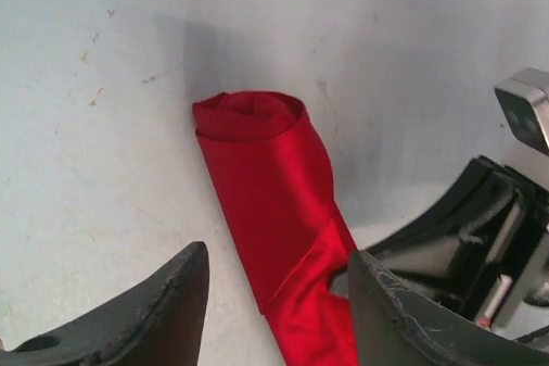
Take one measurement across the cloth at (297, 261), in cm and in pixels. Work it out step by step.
Physical size ≈ 6.8 cm
Edges: (249, 279), (353, 241)
Size in pixels = √((353 - 249)² + (279 - 241)²) = 111 px
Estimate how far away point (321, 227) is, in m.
0.266
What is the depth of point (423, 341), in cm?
7.6
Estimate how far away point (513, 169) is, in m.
0.282
